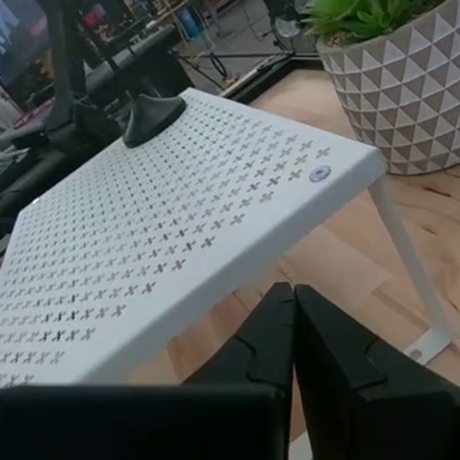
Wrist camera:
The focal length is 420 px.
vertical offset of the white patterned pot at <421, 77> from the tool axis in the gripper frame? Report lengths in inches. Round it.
Move the gripper 2 inches up.

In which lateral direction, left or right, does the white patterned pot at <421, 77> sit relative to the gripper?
Easy: right.

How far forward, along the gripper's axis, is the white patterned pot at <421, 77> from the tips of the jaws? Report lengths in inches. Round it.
9 inches in the pointing direction.

